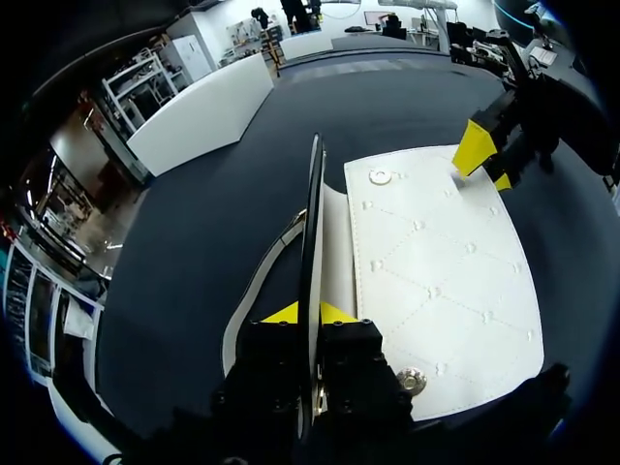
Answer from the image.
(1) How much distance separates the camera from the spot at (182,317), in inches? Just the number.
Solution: 7.7
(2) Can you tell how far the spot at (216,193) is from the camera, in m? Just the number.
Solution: 0.304
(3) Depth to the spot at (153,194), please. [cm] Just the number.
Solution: 40.1
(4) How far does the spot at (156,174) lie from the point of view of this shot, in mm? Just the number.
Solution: 451
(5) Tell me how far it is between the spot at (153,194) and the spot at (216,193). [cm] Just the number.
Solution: 26.2
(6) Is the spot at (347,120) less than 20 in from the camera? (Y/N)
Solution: Y
